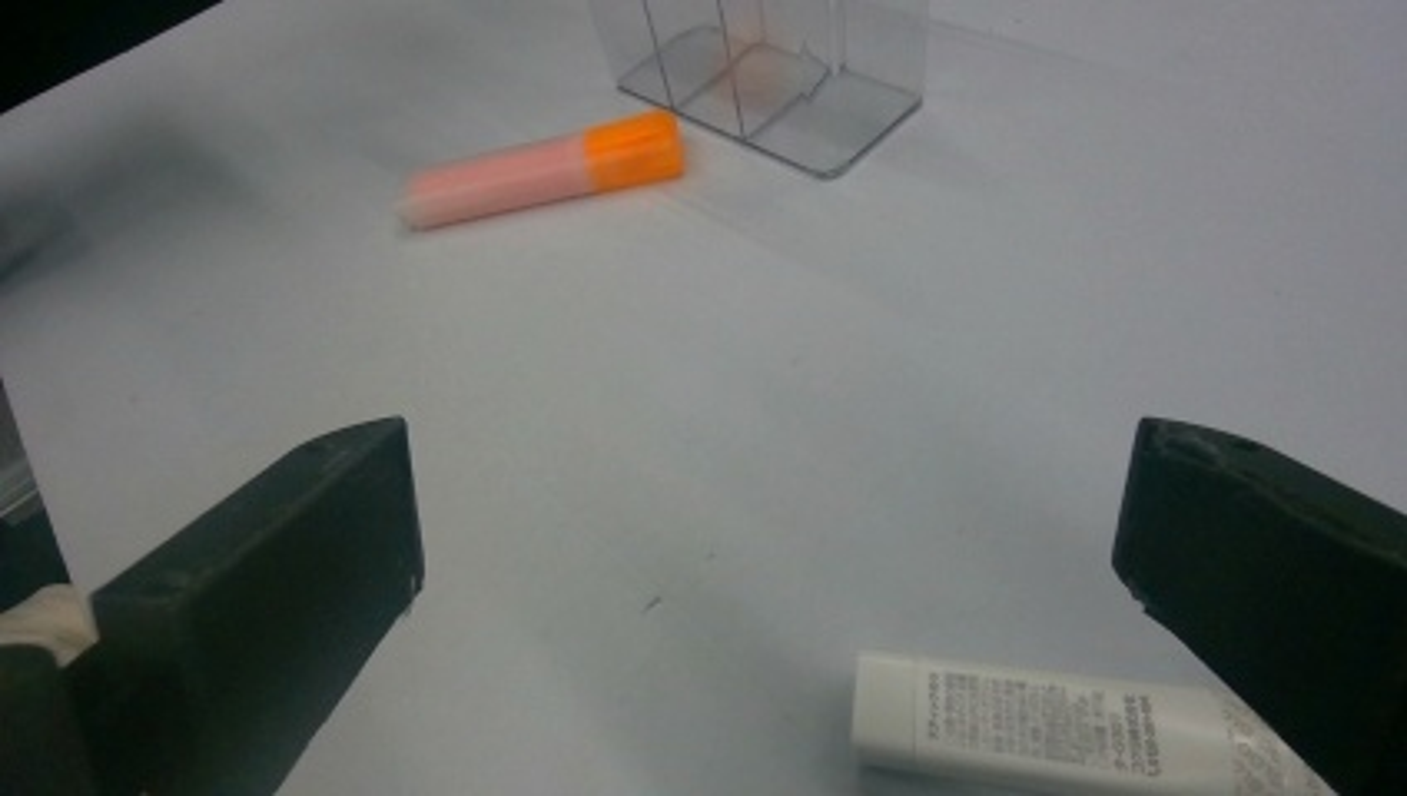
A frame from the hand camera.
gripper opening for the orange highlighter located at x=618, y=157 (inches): 0.9
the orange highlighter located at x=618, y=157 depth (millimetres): 270
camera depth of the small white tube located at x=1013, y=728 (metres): 0.130
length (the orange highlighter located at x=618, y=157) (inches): 4.5
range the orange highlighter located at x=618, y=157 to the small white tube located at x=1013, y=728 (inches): 8.8
